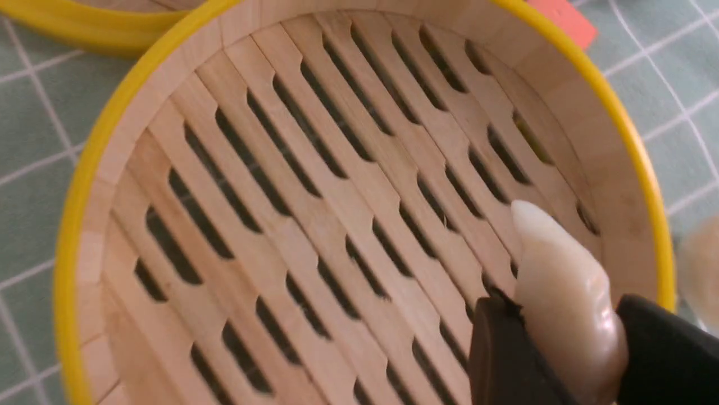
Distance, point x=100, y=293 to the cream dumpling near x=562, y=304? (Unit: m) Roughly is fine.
0.16
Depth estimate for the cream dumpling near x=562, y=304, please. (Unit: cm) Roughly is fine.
10
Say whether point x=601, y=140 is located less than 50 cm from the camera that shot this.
yes
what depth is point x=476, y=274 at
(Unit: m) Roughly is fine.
0.21
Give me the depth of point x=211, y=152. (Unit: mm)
206
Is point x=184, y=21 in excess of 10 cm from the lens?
yes
